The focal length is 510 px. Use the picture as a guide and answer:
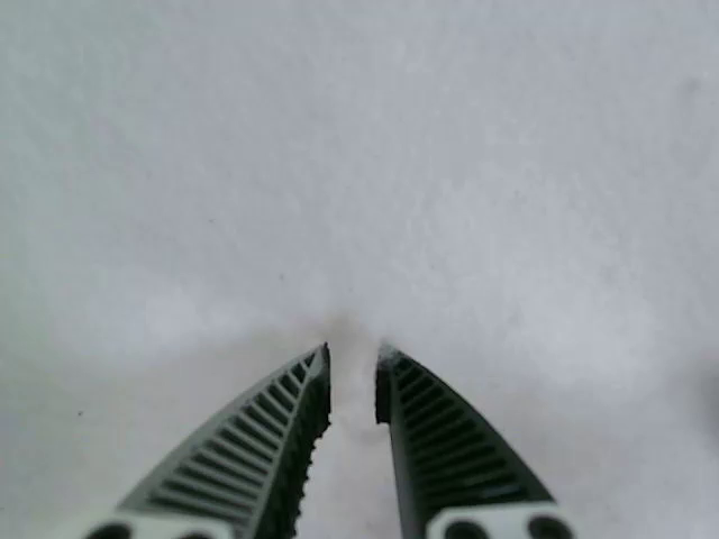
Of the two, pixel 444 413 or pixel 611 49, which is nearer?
pixel 444 413

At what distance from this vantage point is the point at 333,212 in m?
0.13

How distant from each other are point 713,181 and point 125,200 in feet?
0.50

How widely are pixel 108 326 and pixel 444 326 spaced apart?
0.296 feet

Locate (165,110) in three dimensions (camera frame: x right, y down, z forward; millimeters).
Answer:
(-48, -40, 127)

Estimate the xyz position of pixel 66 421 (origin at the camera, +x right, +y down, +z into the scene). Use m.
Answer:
(-0.081, 0.042, 0.141)

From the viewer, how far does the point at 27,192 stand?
0.13m

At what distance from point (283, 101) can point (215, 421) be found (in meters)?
0.08

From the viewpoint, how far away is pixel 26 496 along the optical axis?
0.475 ft

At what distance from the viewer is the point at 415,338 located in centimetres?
13.9

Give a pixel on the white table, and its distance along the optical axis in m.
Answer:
(449, 168), 0.131 m

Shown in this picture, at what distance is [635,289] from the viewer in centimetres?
13.8

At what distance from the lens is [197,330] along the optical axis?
13.7 cm

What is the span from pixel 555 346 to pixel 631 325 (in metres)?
0.02

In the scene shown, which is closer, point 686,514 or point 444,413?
point 444,413

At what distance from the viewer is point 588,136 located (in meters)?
0.13

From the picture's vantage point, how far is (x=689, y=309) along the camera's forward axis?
0.14 m
